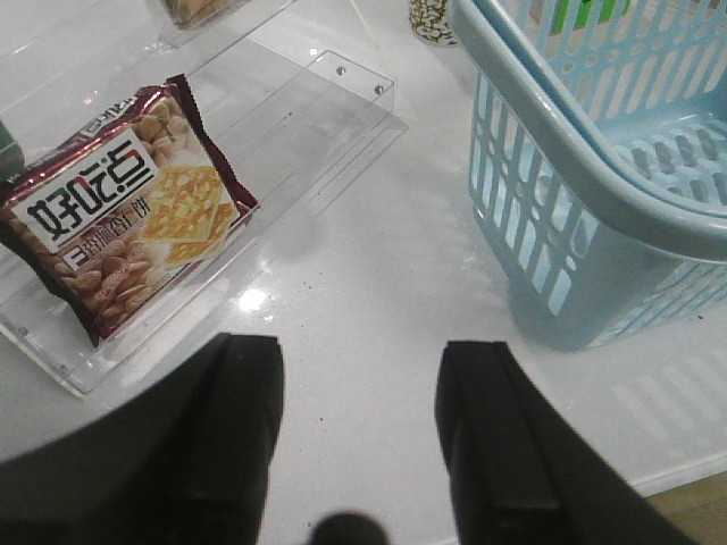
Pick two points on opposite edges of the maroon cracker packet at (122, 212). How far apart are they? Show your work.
Physical span ≈ 13.7 cm
Edge pixels: (36, 272), (217, 148)
Apparent span = √((217 − 36)² + (272 − 148)²) = 219 px
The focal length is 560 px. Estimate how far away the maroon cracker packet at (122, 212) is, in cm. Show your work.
Distance = focal length × physical span / apparent span = 560 × 13.7 / 219 = 35.0 cm
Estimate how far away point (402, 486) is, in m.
0.333
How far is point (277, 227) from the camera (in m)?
0.443
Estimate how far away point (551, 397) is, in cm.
36.3
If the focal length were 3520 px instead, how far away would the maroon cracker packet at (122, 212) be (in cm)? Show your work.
Distance = focal length × physical span / apparent span = 3520 × 13.7 / 219 = 220.2 cm
